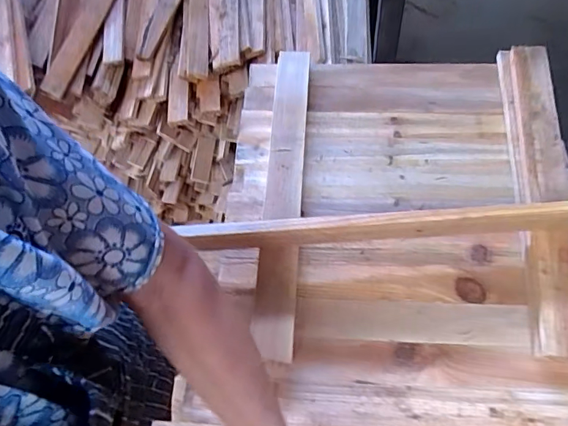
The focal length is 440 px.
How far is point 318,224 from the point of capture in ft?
1.78

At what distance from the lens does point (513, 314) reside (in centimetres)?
55.3

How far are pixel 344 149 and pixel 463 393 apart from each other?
14.55 inches

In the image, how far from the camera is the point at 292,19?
1.20m

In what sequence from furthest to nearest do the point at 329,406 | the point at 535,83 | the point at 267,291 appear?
the point at 535,83 → the point at 267,291 → the point at 329,406

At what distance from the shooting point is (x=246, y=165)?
0.68 metres

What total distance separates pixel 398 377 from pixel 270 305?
0.18 m

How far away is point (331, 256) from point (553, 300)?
27.0 centimetres

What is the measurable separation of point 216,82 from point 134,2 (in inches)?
15.41

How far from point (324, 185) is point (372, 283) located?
160 millimetres

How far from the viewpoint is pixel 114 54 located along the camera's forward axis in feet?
3.78

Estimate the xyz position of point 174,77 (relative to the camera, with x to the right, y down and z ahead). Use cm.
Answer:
(-28.1, -34.6, 112.9)

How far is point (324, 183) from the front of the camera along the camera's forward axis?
2.145 ft

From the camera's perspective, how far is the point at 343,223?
54.2 centimetres

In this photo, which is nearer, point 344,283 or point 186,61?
point 344,283

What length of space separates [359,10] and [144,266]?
1070 millimetres

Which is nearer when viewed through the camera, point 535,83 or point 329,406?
point 329,406

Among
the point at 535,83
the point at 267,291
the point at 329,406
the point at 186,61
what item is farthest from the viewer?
the point at 186,61

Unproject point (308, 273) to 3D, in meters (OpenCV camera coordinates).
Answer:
(0.033, 0.081, 0.597)

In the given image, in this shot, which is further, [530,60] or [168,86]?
[168,86]

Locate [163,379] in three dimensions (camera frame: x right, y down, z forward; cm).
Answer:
(-19.4, 26.6, 70.8)

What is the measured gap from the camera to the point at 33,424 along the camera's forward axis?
29.7cm

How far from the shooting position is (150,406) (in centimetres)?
65.2
